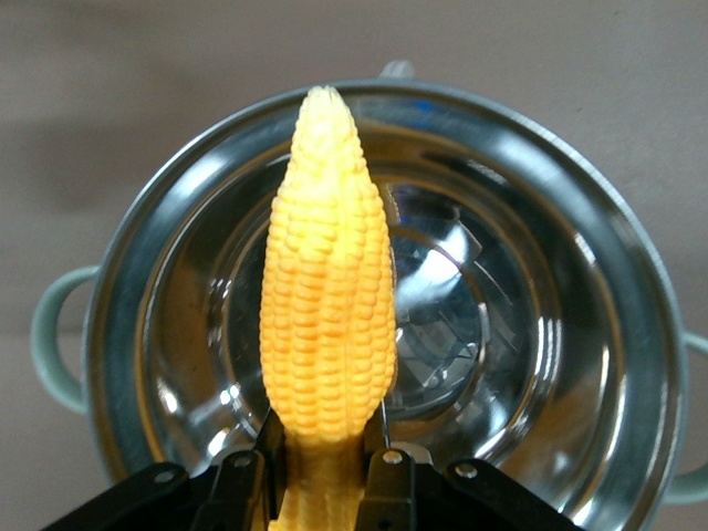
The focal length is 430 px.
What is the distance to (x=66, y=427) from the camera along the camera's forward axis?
0.327 meters

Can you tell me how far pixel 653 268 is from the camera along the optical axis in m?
0.154

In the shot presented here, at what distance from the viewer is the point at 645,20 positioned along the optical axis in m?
0.267

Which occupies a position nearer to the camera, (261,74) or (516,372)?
(516,372)

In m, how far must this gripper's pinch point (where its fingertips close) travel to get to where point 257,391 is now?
0.061

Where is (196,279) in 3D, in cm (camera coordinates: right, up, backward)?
(-7.6, -0.6, -20.2)

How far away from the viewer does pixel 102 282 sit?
160 millimetres

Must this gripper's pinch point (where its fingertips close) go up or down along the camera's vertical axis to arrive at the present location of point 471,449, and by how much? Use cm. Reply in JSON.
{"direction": "down", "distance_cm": 2.7}

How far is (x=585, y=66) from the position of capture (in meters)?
0.272

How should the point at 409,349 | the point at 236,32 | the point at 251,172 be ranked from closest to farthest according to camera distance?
the point at 251,172
the point at 409,349
the point at 236,32

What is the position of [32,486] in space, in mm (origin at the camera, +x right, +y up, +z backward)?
(-252, -170, -331)

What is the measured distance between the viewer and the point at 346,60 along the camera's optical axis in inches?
11.37

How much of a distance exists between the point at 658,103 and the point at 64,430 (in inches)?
18.91

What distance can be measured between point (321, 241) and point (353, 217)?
0.011 meters

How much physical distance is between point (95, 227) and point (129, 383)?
0.201 m

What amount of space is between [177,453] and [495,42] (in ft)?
0.970

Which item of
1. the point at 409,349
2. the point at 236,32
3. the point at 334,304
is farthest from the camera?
the point at 236,32

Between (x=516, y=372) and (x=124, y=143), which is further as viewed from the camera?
(x=124, y=143)

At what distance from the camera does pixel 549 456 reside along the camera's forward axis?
181mm

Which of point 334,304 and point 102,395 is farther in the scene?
point 102,395

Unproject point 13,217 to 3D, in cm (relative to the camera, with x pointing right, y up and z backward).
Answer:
(-26.3, 3.8, -32.5)

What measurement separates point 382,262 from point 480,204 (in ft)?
0.257

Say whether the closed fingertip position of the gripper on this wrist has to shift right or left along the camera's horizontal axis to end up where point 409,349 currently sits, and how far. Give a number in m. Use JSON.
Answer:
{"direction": "right", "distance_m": 0.039}

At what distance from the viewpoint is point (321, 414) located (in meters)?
0.128

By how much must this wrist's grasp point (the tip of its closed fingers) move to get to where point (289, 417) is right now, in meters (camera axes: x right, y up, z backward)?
(-0.009, 0.014, 0.035)

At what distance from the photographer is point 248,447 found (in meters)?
0.128

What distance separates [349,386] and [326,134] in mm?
74
